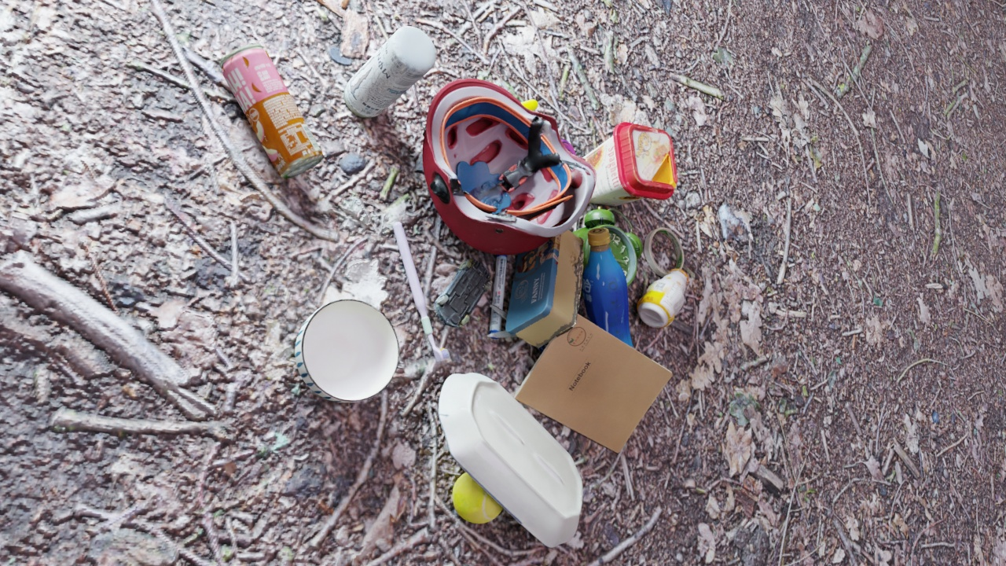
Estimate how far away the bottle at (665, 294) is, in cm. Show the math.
Opposite edges: (683, 269), (647, 325)
Real size parallel to the image plane ≈ 10.7 cm
Apparent size = √((683 − 647)² + (325 − 269)²) = 67 px
Focal length ≈ 720 px
Depth = focal length × real size / apparent size = 720 × 10.7 / 67 = 115.0 cm
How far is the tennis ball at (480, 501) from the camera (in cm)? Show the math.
Opposite edges: (456, 479), (495, 518)
Real size parallel to the image plane ≈ 6.8 cm
Apparent size = √((495 − 456)² + (518 − 479)²) = 55 px
Depth = focal length × real size / apparent size = 720 × 6.8 / 55 = 89.0 cm
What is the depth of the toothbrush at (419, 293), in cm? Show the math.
Opposite edges: (393, 224), (444, 362)
Real size parallel to the image plane ≈ 19.0 cm
Apparent size = √((444 − 393)² + (362 − 224)²) = 147 px
Depth = focal length × real size / apparent size = 720 × 19.0 / 147 = 93.1 cm
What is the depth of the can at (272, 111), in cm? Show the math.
Opposite edges: (236, 49), (304, 172)
Real size parallel to the image plane ≈ 16.4 cm
Apparent size = √((304 − 236)² + (172 − 49)²) = 141 px
Depth = focal length × real size / apparent size = 720 × 16.4 / 141 = 83.7 cm
